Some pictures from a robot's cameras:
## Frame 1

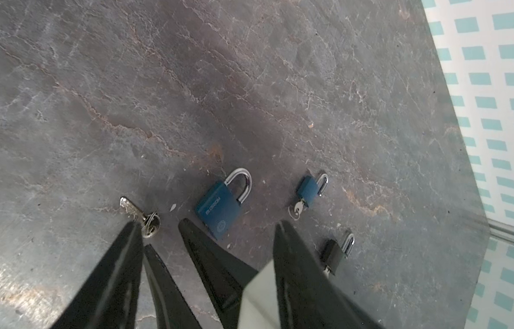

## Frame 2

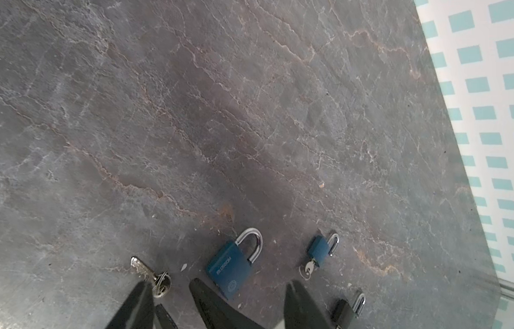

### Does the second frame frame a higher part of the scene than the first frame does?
Yes.

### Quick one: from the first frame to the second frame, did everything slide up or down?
Down.

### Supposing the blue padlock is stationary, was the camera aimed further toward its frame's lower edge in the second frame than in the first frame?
No.

